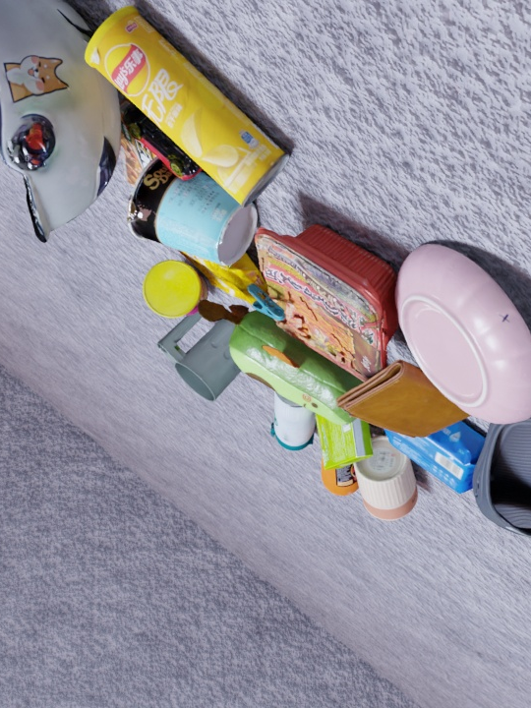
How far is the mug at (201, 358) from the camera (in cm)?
137.3
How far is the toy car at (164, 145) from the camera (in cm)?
99.6
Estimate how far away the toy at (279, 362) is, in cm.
111.9
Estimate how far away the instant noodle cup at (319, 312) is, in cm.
96.6
